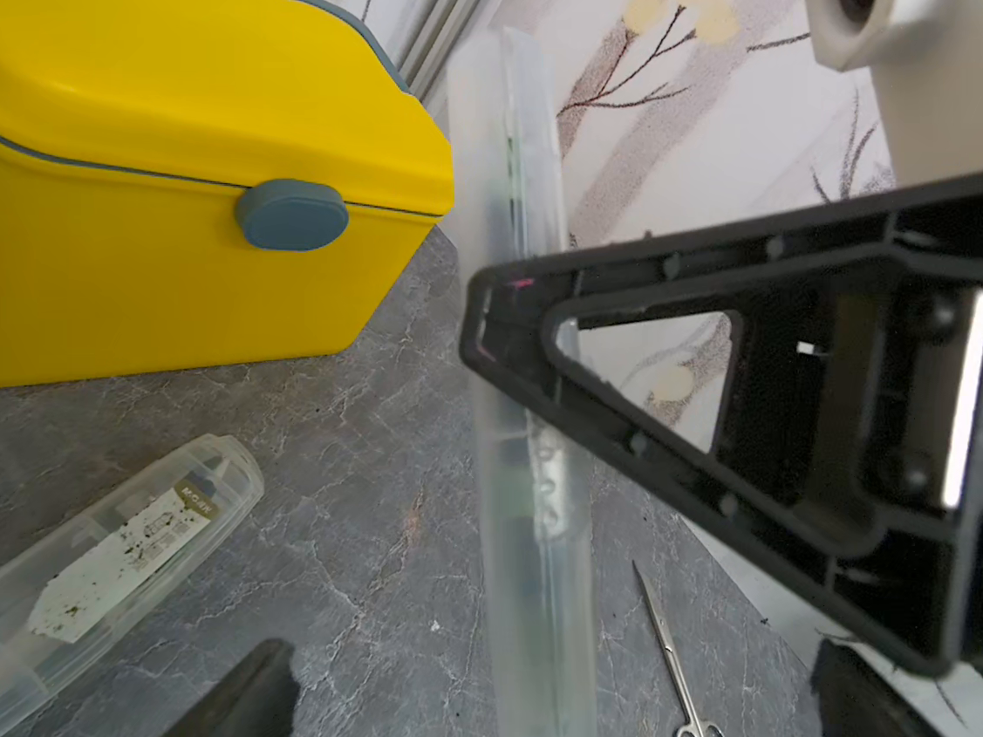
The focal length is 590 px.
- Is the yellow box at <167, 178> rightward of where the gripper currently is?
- No.
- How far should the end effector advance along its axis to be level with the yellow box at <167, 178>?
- 15 centimeters.
